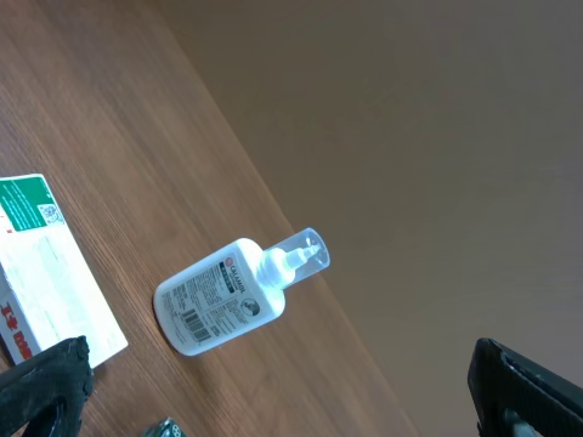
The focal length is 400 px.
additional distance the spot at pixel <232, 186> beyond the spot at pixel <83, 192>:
230 mm
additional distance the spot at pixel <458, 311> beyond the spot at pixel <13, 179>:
392 mm
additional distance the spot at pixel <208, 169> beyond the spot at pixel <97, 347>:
276 mm
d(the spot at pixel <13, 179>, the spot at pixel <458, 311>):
598 mm
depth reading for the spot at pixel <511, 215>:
557 mm
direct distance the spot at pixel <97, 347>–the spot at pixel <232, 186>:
334 mm
